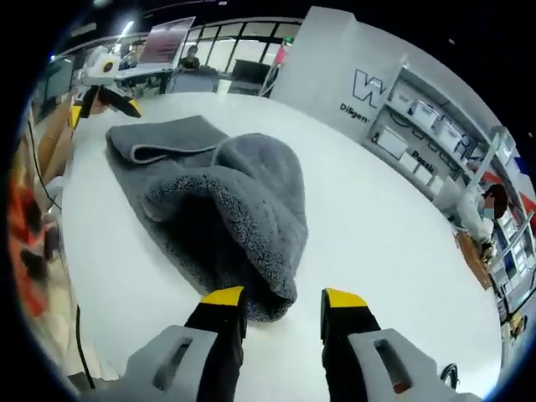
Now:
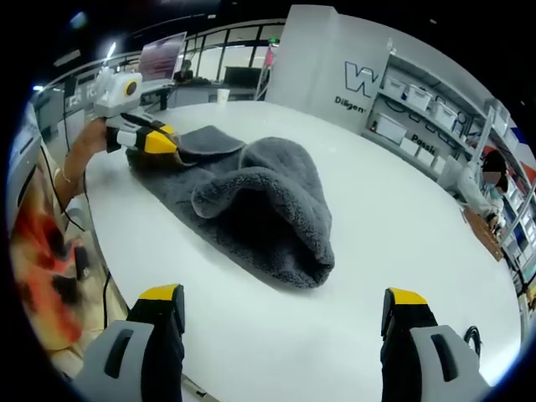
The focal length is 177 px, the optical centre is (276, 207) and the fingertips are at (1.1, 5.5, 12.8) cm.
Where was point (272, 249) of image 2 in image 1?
[222, 271]
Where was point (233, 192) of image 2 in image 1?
[177, 196]
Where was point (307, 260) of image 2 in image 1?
[263, 289]
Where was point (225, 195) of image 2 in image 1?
[169, 199]
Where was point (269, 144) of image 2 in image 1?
[251, 141]
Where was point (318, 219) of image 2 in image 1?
[283, 240]
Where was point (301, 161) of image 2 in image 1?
[285, 163]
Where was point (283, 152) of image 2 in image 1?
[266, 152]
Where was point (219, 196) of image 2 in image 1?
[163, 199]
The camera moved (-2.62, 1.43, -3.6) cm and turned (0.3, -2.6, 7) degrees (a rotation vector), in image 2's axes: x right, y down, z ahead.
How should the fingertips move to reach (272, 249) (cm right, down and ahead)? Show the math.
Match in image 1: (222, 271)
Lens distortion: too large to triangulate
Depth ≈ 16.7 cm
Right of the camera = (x - centre x) · depth / focal length = (272 - 276) · 16.7 / 177 = -0.4 cm
Down from the camera = (y - centre y) · depth / focal length = (249 - 207) · 16.7 / 177 = 4.0 cm
Offset = (right, down, depth) - fingertips = (-0.4, 4.0, 16.7) - (1.1, 5.5, 12.8) = (-1.5, -1.5, 3.9) cm
Between the fingers? no
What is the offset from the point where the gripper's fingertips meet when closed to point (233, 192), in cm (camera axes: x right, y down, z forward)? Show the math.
Match in image 1: (177, 196)
Lens distortion: too large to triangulate
Depth ≈ 14.6 cm
Right of the camera ≈ -3.7 cm
Down from the camera ≈ -1.3 cm
Offset = (right, down, depth) - fingertips = (-3.7, -1.3, 14.6) - (1.1, 5.5, 12.8) = (-4.8, -6.8, 1.8) cm
Between the fingers? no
